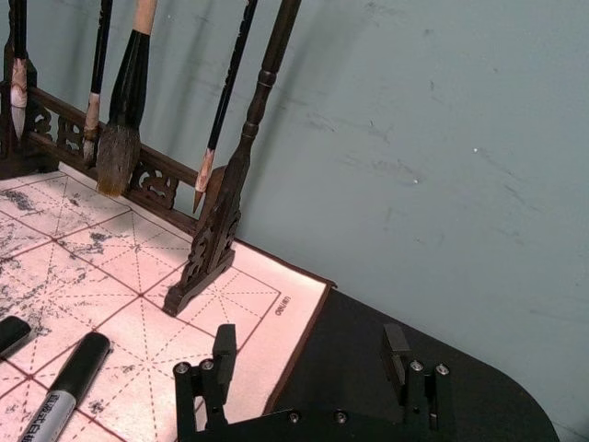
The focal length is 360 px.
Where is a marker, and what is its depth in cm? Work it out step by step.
Position in the image: (70, 386)
Edges: (52, 383), (81, 400)
Size in the image = √((81 − 52)² + (400 − 383)²) = 34 px
True size ≈ 2.0 cm
Depth = focal length × true size ÷ size in the image = 360 × 2.0 ÷ 34 = 21.2 cm
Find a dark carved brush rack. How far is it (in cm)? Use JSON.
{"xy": [156, 179], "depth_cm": 33.3}
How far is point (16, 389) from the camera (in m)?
0.22
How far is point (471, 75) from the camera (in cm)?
33.2
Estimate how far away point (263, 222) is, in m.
0.44
